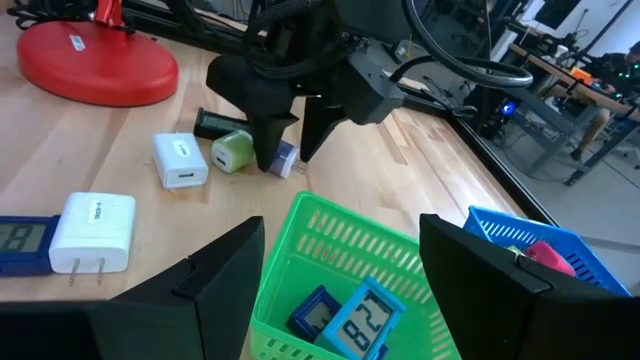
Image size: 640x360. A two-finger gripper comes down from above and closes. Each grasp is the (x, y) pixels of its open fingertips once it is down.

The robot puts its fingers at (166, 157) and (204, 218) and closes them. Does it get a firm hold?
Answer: No

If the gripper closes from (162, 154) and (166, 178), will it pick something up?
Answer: No

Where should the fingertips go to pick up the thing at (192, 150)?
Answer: [[132, 183], [229, 182]]

